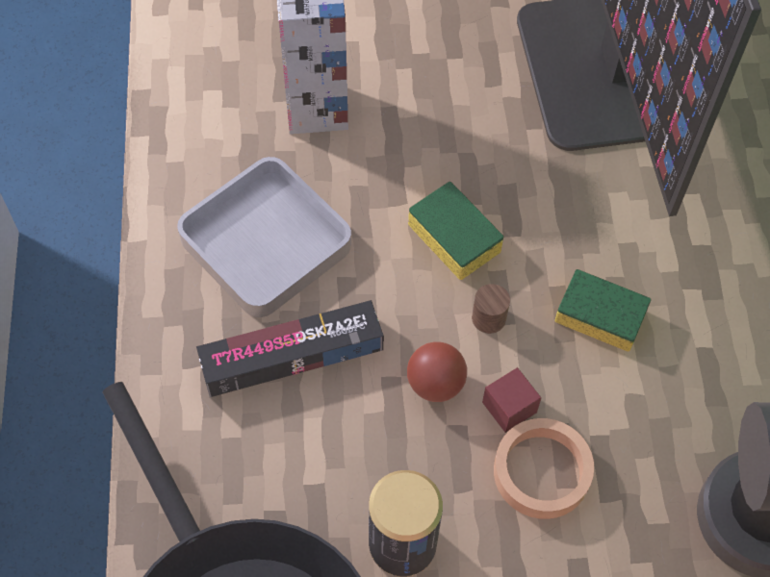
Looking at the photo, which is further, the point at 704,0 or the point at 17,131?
the point at 17,131

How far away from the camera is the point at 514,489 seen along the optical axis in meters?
1.213

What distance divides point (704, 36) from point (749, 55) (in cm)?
41.0

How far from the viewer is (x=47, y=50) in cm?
237.4

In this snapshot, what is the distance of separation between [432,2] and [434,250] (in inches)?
14.19

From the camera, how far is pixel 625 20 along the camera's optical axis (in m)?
1.355

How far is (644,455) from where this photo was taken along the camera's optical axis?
1.257 m

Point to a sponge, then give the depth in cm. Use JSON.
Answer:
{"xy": [603, 310], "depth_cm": 130.2}

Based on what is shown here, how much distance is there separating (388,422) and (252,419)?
0.456 ft

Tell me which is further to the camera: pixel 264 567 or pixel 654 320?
pixel 654 320

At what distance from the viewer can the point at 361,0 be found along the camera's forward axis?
1.539 meters

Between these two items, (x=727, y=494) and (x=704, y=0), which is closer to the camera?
(x=704, y=0)

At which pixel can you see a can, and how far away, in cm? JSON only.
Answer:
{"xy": [404, 522], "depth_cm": 109.5}

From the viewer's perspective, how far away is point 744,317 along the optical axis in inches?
52.50

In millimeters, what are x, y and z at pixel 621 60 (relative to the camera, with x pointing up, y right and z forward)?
(256, 264, 1389)

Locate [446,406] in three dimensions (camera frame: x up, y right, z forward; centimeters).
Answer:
(-12.2, 6.3, 128.0)

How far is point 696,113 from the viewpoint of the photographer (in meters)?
1.174

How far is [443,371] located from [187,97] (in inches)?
18.99

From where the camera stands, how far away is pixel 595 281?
1318 mm
